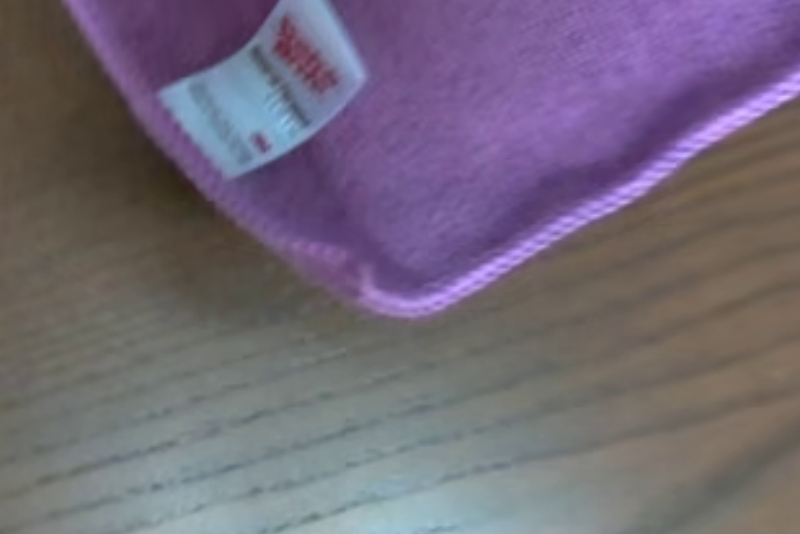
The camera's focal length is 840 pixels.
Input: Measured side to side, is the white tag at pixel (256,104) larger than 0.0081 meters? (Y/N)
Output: Y
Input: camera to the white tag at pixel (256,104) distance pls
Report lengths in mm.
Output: ~151 millimeters
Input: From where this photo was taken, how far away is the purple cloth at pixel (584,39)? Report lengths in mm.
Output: ~154 millimeters
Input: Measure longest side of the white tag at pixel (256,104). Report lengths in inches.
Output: ~1.3 inches
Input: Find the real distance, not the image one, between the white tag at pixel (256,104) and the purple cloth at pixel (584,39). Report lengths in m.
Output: ~0.061 meters
